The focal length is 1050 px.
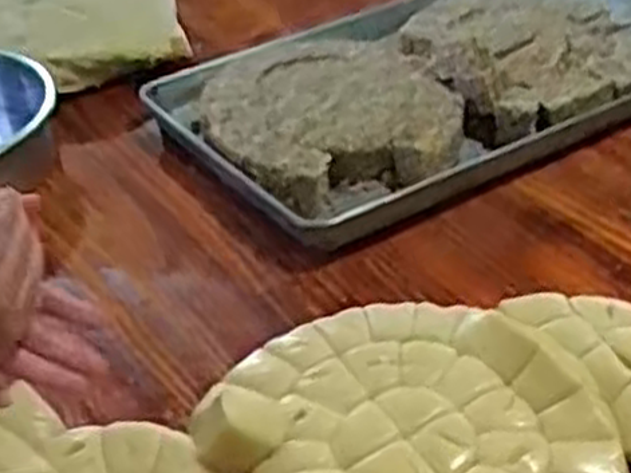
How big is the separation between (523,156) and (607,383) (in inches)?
15.47

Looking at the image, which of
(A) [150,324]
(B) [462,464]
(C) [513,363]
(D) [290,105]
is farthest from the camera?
(D) [290,105]

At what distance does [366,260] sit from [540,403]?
28.2cm

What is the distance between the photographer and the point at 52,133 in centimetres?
127.9

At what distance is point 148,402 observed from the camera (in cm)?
92.3

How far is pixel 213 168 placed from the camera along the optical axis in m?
1.161

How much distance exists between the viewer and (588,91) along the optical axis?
1.231 m

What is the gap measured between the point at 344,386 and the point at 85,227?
0.395 meters

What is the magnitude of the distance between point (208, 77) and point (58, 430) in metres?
0.561

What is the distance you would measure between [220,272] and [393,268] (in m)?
0.166

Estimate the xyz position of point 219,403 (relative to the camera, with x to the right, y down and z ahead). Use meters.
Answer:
(-0.074, 0.130, 0.828)

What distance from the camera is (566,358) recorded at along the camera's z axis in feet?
2.762

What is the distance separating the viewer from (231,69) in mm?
1299

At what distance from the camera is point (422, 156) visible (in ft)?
3.733

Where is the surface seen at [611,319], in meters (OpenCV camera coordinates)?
(0.260, 0.073, 0.899)

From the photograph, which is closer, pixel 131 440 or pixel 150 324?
pixel 131 440

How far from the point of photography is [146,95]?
1305 millimetres

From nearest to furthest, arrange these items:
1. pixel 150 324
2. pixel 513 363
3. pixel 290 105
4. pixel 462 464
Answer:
pixel 462 464, pixel 513 363, pixel 150 324, pixel 290 105

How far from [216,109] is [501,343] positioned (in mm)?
543

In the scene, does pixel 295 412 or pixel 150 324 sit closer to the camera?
pixel 295 412

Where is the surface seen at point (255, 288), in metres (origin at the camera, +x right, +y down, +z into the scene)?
(-0.057, 0.050, 1.023)

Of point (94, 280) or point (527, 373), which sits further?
point (94, 280)

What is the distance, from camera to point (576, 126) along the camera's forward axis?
120.7cm
